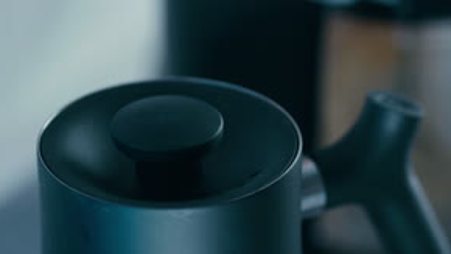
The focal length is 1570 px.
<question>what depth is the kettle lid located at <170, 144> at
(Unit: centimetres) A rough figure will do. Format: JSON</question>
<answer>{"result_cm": 47}</answer>
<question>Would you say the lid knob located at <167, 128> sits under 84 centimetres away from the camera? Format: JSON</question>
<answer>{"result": true}</answer>
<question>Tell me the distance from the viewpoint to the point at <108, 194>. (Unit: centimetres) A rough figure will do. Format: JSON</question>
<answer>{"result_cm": 47}</answer>
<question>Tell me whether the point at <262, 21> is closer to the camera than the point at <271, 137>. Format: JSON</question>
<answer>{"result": false}</answer>
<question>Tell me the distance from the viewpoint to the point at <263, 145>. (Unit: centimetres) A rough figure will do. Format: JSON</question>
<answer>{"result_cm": 49}</answer>
